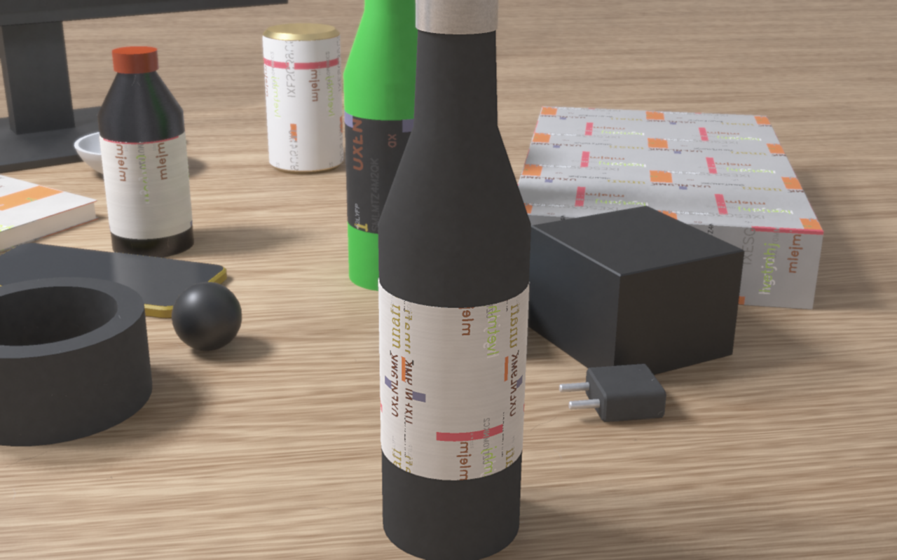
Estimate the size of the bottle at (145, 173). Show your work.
Actual span ≈ 14.4 cm
Edge pixels: (134, 46), (153, 256)
Span in pixels = √((153 − 134)² + (256 − 46)²) = 211 px
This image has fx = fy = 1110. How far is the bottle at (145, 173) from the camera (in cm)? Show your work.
Distance from the camera = focal length × actual span ÷ span in pixels = 1110 × 14.4 ÷ 211 = 75.8 cm
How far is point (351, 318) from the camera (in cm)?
68.6
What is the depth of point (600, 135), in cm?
89.2
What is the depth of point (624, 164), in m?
0.816
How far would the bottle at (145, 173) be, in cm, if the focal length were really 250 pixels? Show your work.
Distance from the camera = focal length × actual span ÷ span in pixels = 250 × 14.4 ÷ 211 = 17.1 cm
